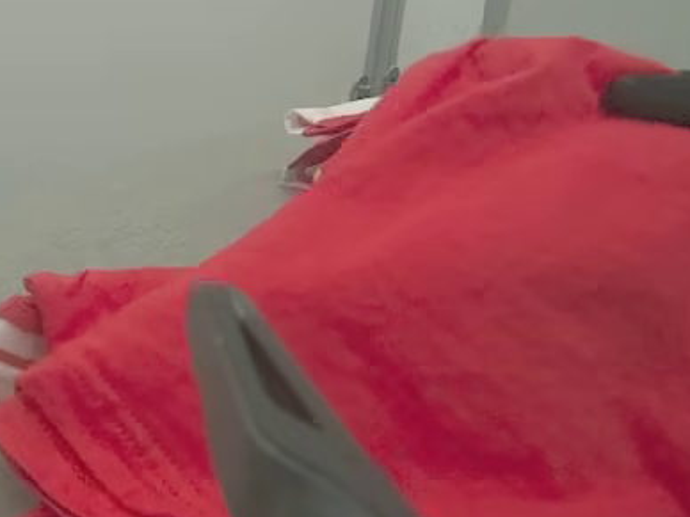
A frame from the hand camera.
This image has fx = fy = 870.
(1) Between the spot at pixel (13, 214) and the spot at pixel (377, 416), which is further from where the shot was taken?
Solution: spot at pixel (13, 214)
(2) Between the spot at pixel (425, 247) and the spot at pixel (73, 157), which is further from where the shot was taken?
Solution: spot at pixel (73, 157)
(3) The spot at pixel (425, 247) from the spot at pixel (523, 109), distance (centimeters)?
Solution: 6.1
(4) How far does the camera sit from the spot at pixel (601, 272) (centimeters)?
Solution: 25.4
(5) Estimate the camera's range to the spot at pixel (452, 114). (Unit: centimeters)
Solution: 27.1
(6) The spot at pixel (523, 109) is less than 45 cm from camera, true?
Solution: Yes
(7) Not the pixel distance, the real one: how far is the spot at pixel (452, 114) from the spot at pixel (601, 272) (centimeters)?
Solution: 5.8
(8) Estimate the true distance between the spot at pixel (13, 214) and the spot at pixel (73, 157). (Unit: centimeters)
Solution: 43.6
